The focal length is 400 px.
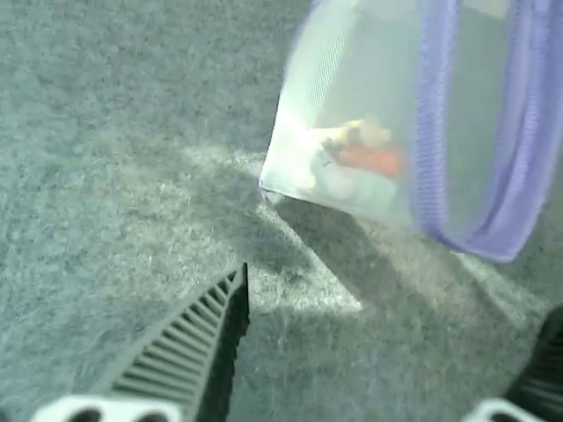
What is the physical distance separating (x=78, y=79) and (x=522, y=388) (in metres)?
0.344

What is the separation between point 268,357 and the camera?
0.916 feet

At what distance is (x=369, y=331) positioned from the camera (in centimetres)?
30.8

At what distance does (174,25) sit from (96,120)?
0.400 feet

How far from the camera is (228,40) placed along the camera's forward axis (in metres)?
0.375

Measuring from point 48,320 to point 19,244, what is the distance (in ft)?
0.178

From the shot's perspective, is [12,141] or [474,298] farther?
[474,298]

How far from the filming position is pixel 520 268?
374mm

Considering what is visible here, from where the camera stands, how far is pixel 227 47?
372mm

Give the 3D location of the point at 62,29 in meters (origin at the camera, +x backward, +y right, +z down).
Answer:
(-0.328, -0.179, -0.150)

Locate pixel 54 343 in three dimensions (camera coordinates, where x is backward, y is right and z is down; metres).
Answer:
(-0.245, -0.139, 0.081)

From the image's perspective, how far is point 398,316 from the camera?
320 mm

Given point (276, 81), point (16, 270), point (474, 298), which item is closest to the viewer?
point (16, 270)

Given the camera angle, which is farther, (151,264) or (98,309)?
(151,264)

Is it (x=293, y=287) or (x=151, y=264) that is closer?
(x=151, y=264)

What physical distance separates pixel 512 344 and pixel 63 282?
1.165 feet

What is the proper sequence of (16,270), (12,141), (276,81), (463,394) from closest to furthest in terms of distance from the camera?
(16,270), (12,141), (463,394), (276,81)

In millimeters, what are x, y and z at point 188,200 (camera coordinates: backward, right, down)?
(-305, -70, -9)

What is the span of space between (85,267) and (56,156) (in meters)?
0.086

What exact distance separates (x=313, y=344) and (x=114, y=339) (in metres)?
0.136

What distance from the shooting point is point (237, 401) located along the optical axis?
0.263m

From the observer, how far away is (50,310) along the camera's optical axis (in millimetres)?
251

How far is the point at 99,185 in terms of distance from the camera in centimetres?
29.0
